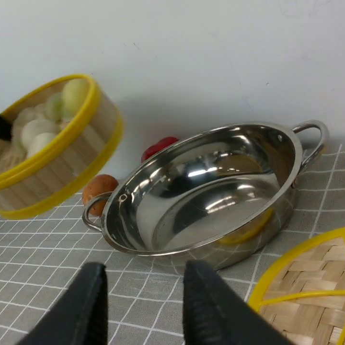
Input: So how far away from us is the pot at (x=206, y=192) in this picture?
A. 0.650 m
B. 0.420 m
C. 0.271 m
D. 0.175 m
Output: A.
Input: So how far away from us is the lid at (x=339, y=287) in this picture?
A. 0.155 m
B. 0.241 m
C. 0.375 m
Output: C.
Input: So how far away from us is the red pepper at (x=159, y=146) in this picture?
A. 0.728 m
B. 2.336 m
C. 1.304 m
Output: A.
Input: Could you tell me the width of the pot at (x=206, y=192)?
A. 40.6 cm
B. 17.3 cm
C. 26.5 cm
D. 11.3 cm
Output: C.
